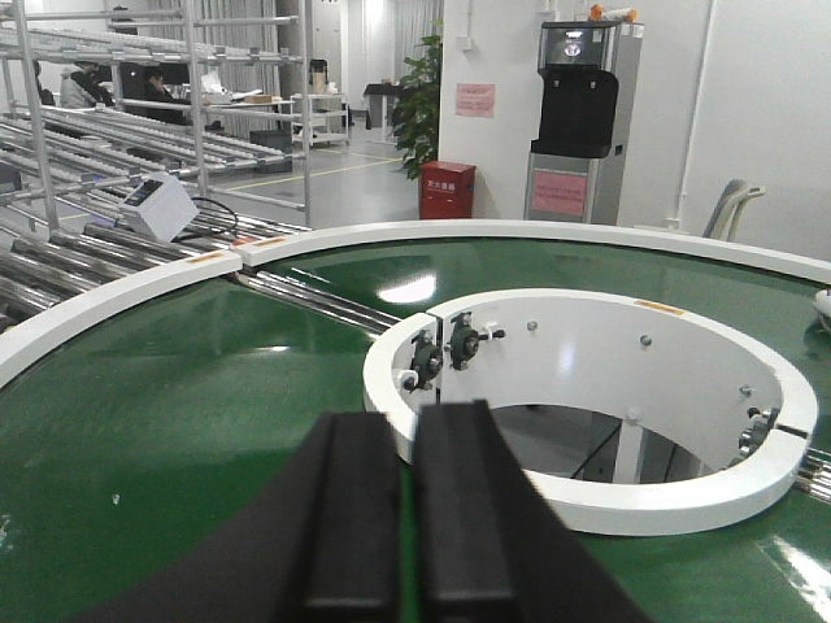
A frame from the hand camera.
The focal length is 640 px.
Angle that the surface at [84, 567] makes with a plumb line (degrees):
90
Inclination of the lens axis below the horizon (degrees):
22
